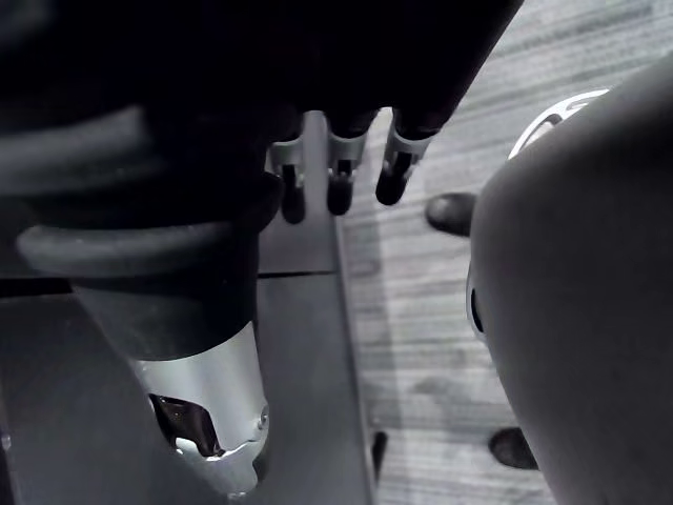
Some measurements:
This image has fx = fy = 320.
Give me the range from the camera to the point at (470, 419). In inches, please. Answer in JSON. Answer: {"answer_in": 22.6}
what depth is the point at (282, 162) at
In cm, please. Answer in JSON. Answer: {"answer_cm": 13.6}
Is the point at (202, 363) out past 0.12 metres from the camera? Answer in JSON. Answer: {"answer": false}
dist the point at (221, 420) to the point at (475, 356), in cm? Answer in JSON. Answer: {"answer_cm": 58.8}
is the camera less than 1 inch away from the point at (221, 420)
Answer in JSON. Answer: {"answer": false}
